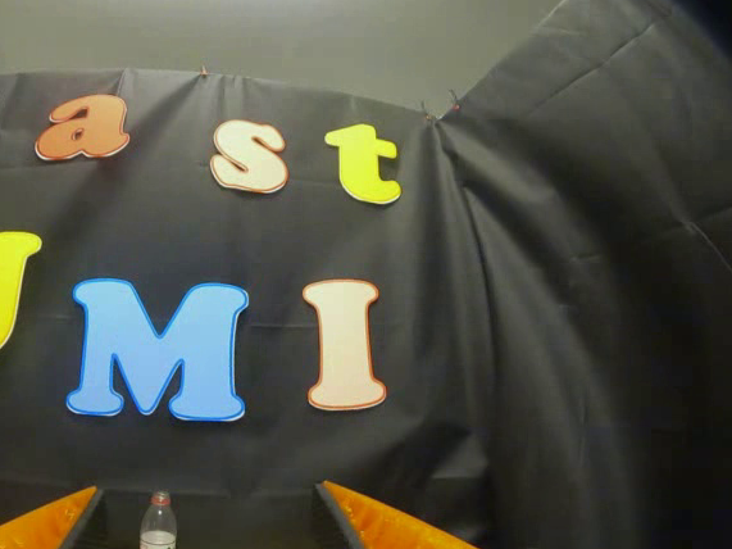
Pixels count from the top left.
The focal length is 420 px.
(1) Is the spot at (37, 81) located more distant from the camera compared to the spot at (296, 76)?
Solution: No.
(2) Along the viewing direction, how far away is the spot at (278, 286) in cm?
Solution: 82.9 cm.
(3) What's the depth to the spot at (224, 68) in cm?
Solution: 219.3 cm.
